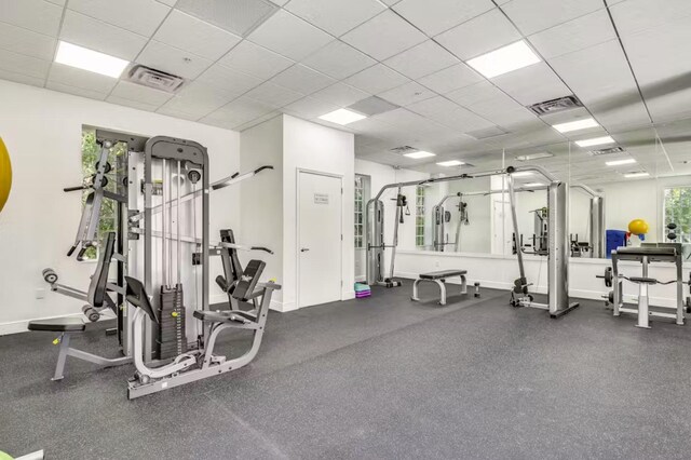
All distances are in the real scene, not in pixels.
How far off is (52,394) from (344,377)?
6.97 ft

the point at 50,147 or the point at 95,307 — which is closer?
the point at 95,307

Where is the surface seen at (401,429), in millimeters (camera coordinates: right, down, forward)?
(329, 1178, 2119)

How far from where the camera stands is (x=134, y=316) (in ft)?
8.11

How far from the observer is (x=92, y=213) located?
9.98ft

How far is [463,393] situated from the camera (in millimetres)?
2588

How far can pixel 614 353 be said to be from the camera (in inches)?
136

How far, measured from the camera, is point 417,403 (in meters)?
2.44

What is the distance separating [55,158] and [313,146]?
3.33 m

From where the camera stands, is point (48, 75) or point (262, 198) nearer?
point (48, 75)

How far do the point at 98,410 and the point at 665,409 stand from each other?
3.71 meters

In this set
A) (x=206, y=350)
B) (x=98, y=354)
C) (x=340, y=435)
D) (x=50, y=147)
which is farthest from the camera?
(x=50, y=147)

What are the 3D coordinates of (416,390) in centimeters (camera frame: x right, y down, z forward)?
(52, 118, 264)

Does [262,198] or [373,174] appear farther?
[373,174]

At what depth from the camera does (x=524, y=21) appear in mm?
2965

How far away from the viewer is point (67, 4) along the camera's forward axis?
2.74 m

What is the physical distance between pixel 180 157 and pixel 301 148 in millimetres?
2625

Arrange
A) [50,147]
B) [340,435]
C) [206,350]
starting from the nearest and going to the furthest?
[340,435], [206,350], [50,147]

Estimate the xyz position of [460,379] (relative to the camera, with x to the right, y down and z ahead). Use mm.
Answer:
(910, 1183, 2836)

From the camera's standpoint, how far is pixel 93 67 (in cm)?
379

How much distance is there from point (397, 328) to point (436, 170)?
6.28m

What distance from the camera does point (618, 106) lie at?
15.7 feet

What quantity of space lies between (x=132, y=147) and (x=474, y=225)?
8.00 m
